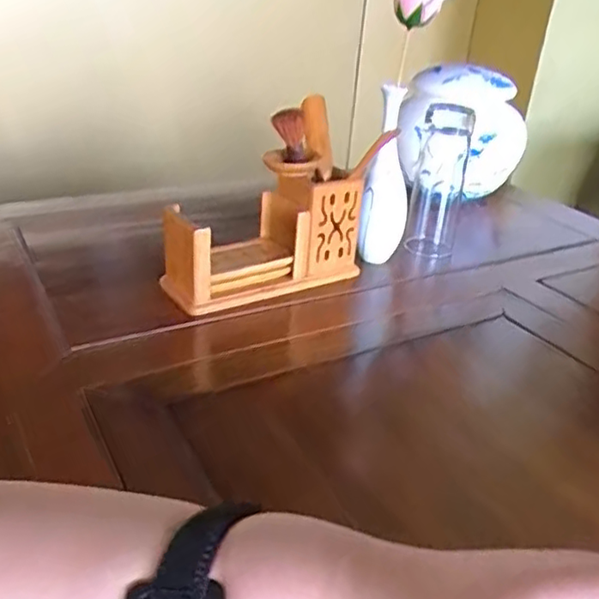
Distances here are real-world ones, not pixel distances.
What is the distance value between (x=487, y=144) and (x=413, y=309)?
275 millimetres

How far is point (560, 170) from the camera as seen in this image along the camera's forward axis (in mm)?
2052

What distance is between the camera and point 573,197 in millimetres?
2169

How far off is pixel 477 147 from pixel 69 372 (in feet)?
1.95

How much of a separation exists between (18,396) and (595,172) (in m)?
2.20

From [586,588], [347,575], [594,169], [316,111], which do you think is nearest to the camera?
[586,588]

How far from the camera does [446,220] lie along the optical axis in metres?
0.74

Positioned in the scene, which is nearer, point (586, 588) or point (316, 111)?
point (586, 588)

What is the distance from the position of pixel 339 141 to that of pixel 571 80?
0.73m

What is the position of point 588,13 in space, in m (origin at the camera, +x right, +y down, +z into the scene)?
(0.813, -0.806, 1.765)

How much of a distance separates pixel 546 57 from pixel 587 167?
49.6 centimetres

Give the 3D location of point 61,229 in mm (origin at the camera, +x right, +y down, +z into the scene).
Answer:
(-279, -82, 733)

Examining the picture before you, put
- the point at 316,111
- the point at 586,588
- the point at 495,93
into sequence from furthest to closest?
the point at 495,93, the point at 316,111, the point at 586,588

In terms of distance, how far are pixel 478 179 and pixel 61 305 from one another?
56.4 cm

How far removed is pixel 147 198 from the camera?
854 millimetres

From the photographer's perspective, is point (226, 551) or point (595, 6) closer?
point (226, 551)

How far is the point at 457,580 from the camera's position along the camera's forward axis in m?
0.19

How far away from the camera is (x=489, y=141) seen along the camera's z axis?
817 millimetres

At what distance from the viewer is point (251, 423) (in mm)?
553

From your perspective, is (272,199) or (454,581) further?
(272,199)

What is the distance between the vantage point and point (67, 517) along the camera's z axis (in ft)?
0.84

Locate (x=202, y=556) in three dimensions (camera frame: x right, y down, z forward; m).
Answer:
(-0.034, 0.091, 0.222)

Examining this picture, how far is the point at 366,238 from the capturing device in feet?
2.22
